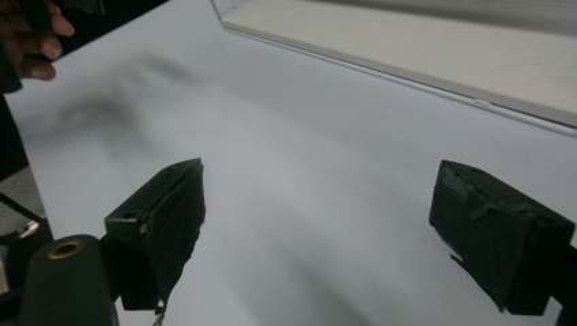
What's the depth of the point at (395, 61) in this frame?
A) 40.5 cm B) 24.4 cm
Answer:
B)
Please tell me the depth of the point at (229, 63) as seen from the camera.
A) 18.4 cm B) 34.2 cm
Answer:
B)
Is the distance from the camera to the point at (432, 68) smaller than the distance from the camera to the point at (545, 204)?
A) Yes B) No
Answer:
B)
